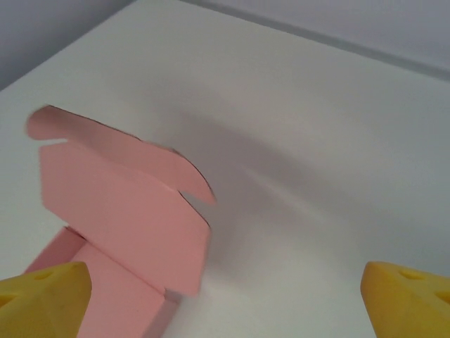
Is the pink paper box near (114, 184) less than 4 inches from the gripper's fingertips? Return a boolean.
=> false
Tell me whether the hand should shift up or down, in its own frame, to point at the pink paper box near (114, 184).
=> down
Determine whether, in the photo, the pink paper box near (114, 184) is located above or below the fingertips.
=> above
